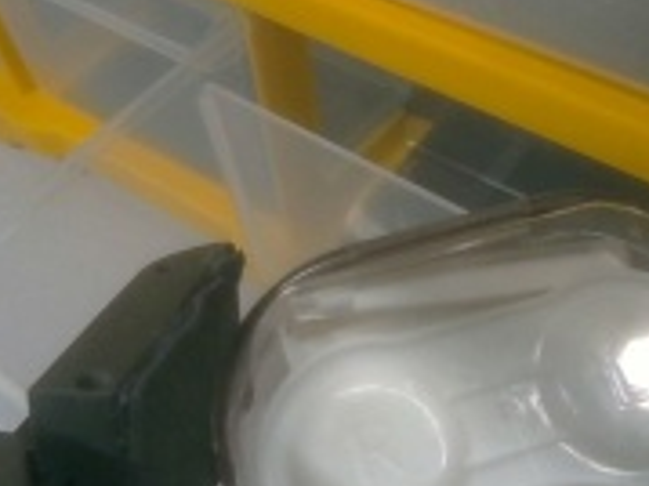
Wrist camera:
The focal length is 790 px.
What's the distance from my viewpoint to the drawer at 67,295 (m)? About 0.262 meters from the camera.
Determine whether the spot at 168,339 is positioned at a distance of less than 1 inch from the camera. No
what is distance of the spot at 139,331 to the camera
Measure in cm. Roughly 7.7 centimeters from the viewpoint.
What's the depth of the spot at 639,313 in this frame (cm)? 7.8 centimeters from the camera.
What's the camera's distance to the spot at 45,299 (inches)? 10.3 inches or so.
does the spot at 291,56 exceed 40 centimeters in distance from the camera No
